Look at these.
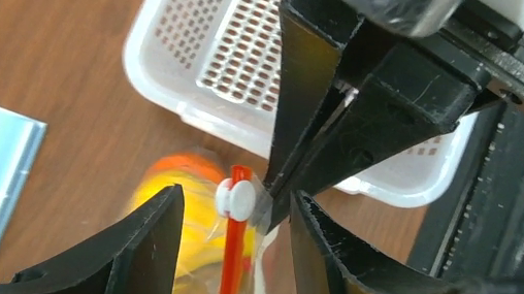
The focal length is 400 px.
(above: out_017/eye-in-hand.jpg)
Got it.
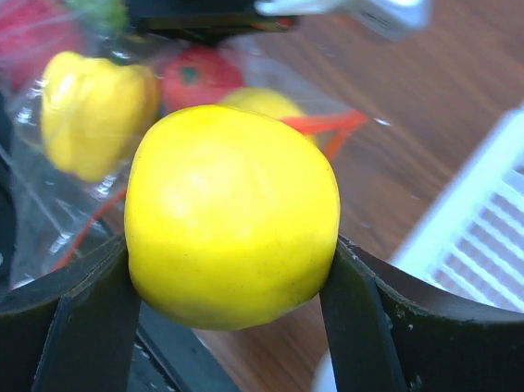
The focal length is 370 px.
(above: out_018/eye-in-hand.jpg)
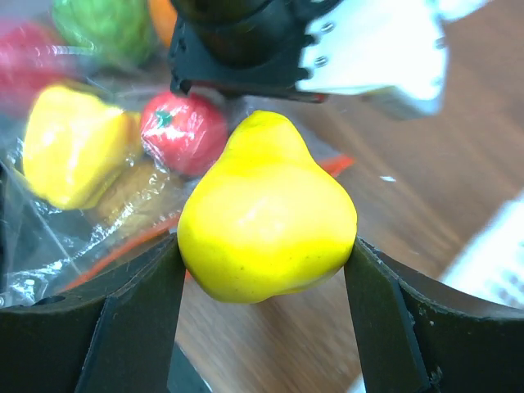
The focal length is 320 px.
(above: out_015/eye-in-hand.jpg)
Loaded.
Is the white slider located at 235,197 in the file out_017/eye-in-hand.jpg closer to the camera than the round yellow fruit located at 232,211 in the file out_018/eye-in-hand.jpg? No.
